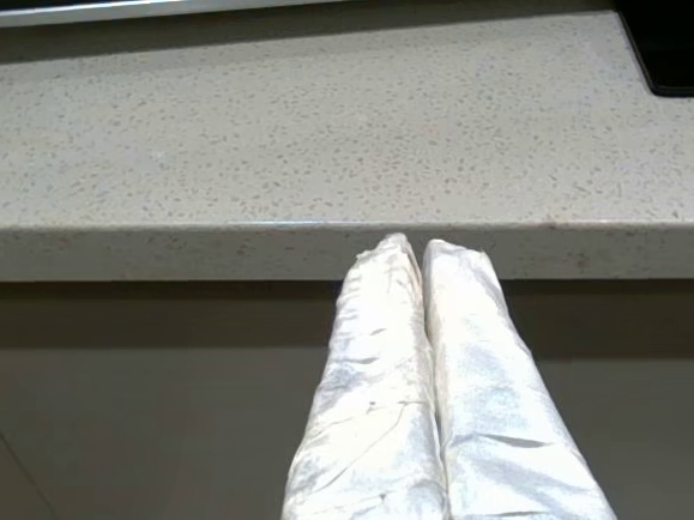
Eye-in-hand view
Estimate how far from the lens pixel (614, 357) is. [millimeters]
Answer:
432
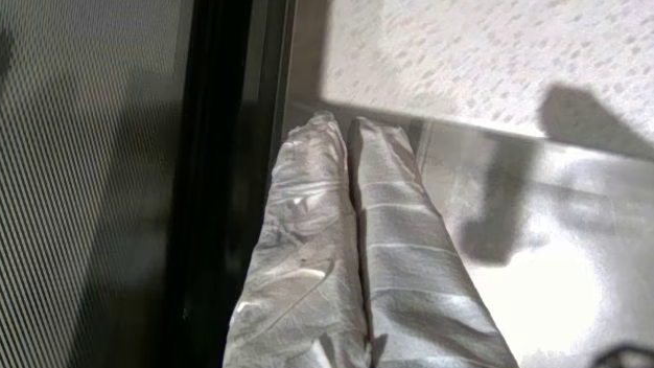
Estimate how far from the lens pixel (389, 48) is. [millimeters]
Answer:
353
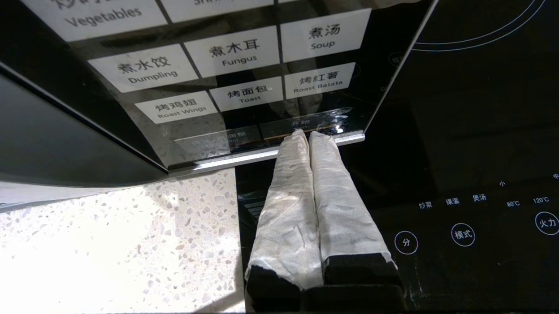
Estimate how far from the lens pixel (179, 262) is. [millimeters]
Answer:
166
